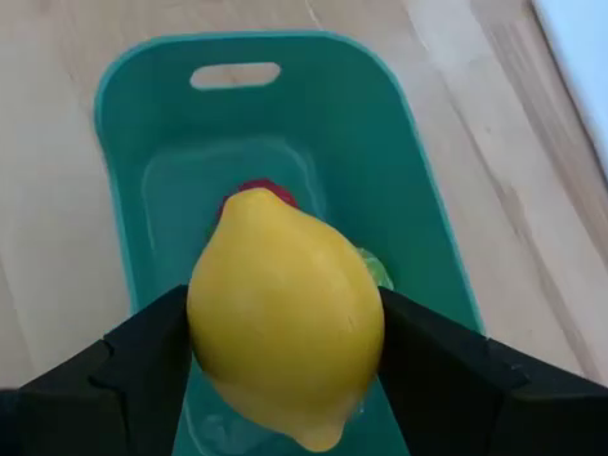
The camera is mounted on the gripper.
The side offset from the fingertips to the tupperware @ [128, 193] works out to 53 mm left.
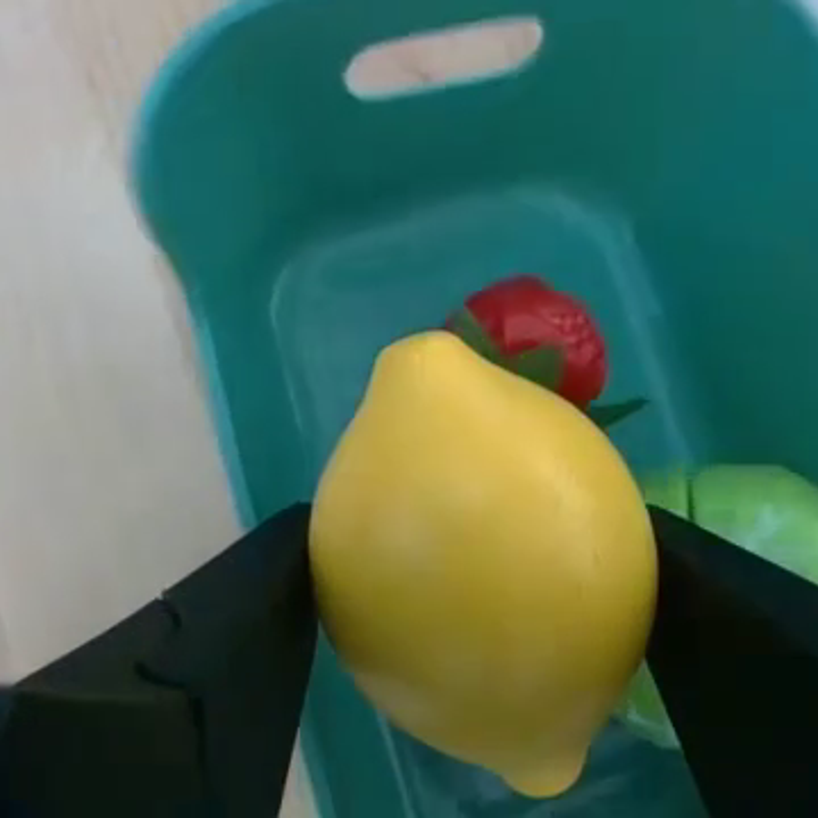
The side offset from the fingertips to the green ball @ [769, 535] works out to 45 mm right.
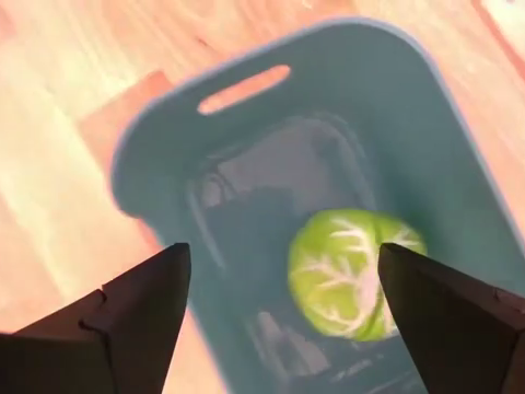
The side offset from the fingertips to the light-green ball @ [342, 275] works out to 19 mm right.
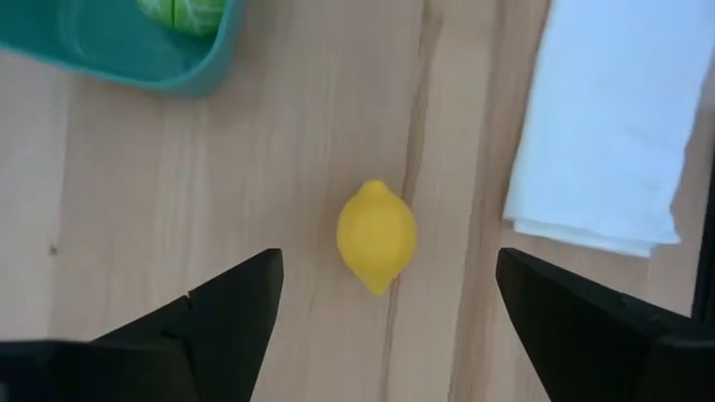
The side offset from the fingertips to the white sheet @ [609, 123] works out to 153 mm right.
